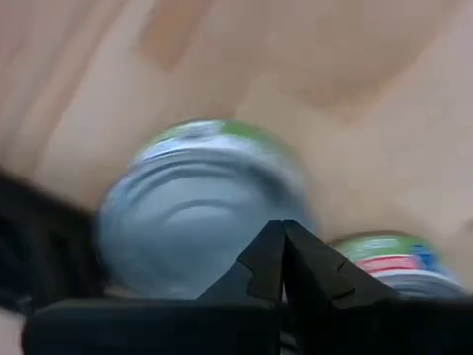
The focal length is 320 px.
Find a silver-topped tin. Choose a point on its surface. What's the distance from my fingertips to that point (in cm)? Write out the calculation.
Where the fingertips would meet: at (285, 236), depth ≈ 11.0 cm
Silver-topped tin: at (196, 211), depth ≈ 13.7 cm
Forward = object depth - fingertip depth = 13.7 - 11.0 = 2.7 cm
Right of the fingertips ≈ -3.5 cm
Down from the fingertips ≈ -0.6 cm
Total distance = √(forward² + right² + down²) = √(2.7² + (-3.5)² + (-0.6)²) = 4.5 cm
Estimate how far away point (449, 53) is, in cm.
11.9
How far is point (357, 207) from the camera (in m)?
0.159
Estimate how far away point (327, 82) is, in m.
0.125
